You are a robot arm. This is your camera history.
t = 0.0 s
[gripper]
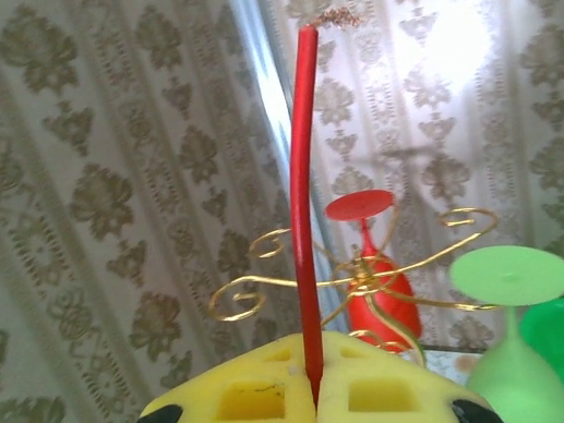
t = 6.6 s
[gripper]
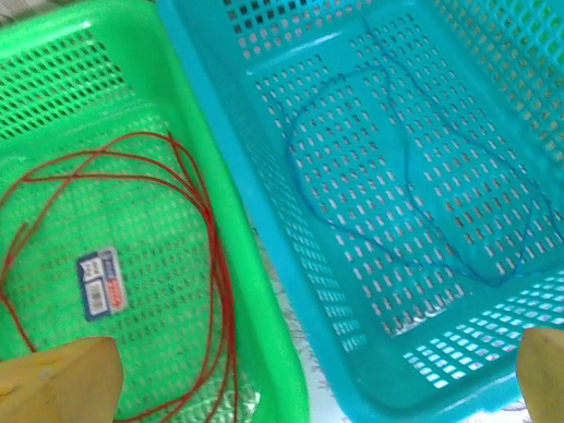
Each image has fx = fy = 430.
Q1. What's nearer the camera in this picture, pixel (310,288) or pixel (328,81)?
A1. pixel (310,288)

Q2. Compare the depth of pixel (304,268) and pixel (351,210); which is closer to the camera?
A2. pixel (304,268)

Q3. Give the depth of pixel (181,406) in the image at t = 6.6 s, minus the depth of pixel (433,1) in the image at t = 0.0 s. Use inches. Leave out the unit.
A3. -7.5

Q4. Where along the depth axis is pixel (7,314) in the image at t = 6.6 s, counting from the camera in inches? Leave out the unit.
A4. 14.1

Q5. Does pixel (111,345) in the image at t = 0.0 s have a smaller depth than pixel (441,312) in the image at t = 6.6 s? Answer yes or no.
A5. No

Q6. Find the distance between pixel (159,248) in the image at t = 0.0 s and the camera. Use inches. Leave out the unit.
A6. 17.7

